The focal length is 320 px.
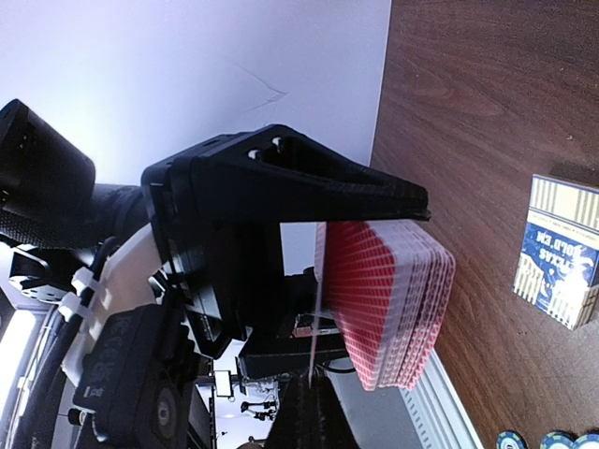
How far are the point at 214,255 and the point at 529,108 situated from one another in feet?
0.80

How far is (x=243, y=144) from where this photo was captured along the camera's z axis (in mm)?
113

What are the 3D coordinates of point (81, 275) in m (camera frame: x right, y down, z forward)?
(-0.072, 0.017, 0.084)

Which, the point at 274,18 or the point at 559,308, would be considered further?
the point at 274,18

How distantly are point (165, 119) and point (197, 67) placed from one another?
0.10 metres

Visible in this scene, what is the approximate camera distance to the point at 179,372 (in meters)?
0.09

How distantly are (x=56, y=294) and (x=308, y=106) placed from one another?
448 millimetres

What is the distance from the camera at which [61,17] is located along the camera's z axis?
0.33 metres

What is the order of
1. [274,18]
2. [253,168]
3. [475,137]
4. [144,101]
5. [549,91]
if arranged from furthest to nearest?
[144,101] > [274,18] > [475,137] > [549,91] > [253,168]

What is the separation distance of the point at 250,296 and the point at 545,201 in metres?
0.20

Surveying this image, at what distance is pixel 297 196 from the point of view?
101 millimetres

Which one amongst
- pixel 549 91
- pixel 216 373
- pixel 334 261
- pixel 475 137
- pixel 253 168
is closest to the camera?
pixel 253 168

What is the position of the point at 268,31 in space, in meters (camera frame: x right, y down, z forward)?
(-0.055, -0.291, 0.422)

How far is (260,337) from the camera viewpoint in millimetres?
145

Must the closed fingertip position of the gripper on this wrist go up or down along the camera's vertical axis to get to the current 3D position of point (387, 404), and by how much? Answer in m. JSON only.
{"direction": "down", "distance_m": 0.253}

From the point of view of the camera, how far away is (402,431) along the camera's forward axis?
404mm

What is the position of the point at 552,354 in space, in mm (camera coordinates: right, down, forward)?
(190, 101, 176)

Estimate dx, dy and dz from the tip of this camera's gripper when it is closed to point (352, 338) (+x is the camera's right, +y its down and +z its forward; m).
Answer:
(0.018, -0.007, 0.032)

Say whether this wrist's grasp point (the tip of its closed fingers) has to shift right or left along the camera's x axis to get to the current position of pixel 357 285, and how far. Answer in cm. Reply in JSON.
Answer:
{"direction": "right", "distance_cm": 1.8}

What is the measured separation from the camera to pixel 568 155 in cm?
16.3

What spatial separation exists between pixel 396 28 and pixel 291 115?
0.727 ft

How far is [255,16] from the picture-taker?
0.41 m

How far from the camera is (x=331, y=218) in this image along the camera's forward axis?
0.343ft

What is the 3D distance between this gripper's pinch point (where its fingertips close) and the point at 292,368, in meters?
0.05

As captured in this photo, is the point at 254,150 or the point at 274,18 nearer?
the point at 254,150

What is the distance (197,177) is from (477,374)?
1.038ft

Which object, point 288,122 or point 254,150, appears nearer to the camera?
point 254,150
